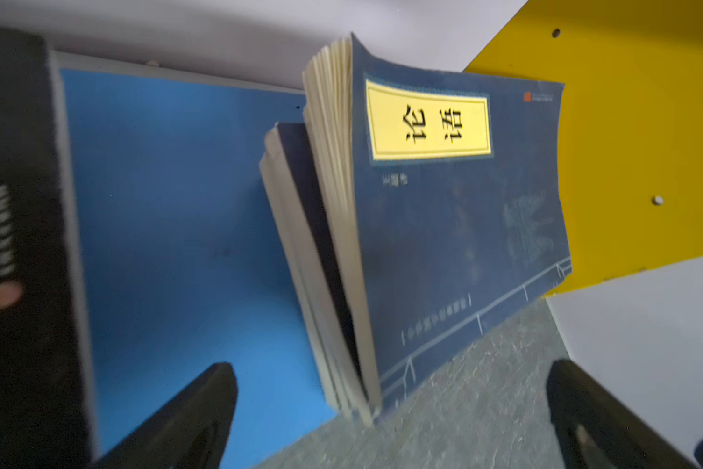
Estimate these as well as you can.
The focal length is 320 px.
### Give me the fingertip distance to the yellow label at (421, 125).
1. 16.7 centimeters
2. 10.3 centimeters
2

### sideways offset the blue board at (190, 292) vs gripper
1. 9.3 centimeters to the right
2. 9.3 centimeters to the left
2

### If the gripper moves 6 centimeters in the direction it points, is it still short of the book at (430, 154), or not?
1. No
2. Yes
2

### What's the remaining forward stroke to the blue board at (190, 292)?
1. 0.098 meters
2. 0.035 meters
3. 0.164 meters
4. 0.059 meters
4

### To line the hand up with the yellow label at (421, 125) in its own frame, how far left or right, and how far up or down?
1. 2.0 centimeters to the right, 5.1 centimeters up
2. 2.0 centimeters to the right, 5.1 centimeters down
1

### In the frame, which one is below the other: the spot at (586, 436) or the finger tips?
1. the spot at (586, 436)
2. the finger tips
1

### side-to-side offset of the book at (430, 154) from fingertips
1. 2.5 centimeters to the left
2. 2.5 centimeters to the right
2

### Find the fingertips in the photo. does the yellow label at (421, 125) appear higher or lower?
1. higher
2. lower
1

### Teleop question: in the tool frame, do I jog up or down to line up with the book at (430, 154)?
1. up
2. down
1

